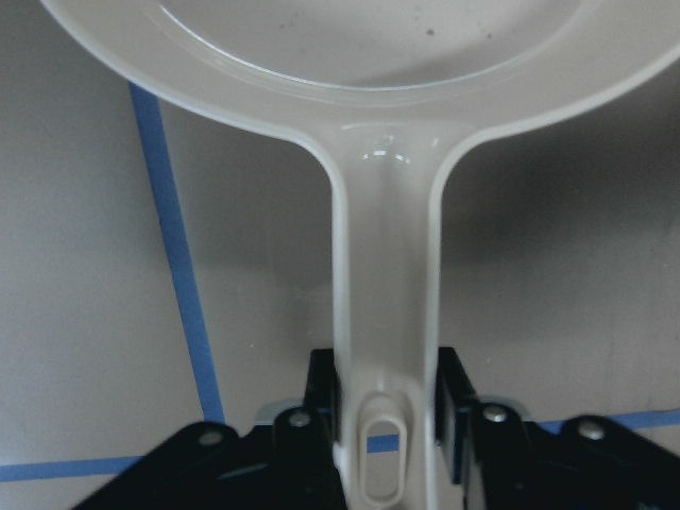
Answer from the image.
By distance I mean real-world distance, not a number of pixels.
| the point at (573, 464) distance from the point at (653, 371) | 16.5 centimeters. |
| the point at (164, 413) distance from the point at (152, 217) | 9.5 centimeters. |
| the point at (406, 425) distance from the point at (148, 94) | 15.1 centimeters. |
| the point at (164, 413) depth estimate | 23.3 centimeters. |
